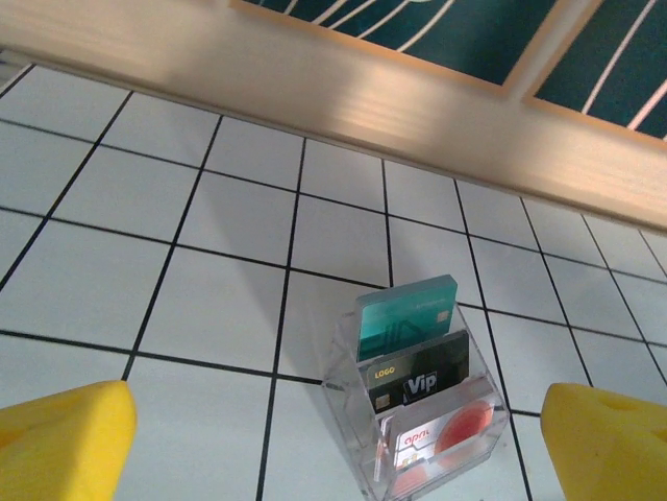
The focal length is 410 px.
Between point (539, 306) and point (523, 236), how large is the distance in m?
0.104

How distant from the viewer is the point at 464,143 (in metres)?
0.539

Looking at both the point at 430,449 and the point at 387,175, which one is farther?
the point at 387,175

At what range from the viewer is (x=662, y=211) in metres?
0.616

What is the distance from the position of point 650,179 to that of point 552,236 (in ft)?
0.641

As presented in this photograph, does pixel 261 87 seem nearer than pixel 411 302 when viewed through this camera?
No

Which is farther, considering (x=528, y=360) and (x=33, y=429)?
(x=528, y=360)

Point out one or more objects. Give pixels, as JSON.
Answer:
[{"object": "clear stand", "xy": [344, 418]}]

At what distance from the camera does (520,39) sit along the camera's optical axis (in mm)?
442

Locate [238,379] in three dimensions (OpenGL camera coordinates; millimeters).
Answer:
(-67, -90, -294)

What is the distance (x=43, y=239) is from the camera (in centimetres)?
31.7

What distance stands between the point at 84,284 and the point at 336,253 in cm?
21.0

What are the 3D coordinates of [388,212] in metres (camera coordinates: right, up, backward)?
(0.062, 0.044, -0.455)

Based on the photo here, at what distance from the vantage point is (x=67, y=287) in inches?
11.79

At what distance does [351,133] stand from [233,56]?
16.6 centimetres

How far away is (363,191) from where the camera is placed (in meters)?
0.465

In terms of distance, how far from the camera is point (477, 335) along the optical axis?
0.384m

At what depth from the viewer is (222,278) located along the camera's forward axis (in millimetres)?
343
